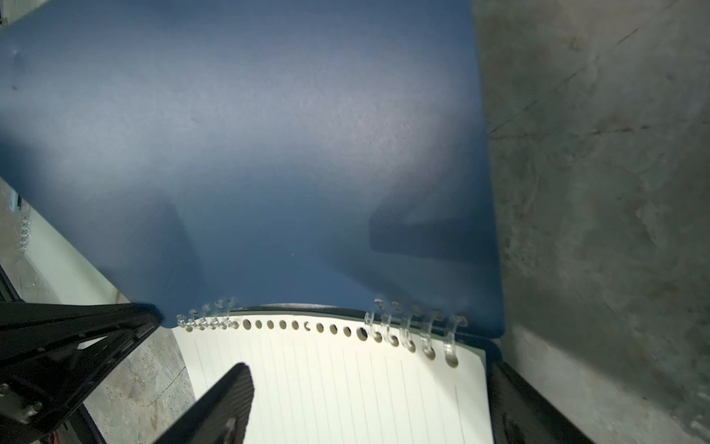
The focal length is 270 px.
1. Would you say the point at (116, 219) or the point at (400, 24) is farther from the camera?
point at (116, 219)
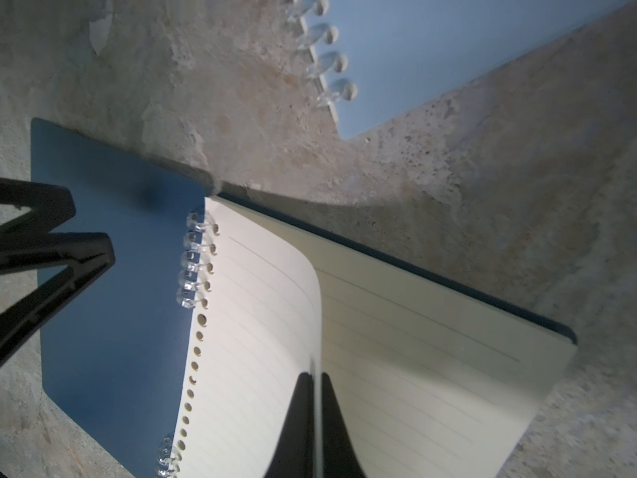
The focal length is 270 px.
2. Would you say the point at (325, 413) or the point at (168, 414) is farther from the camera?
point at (168, 414)
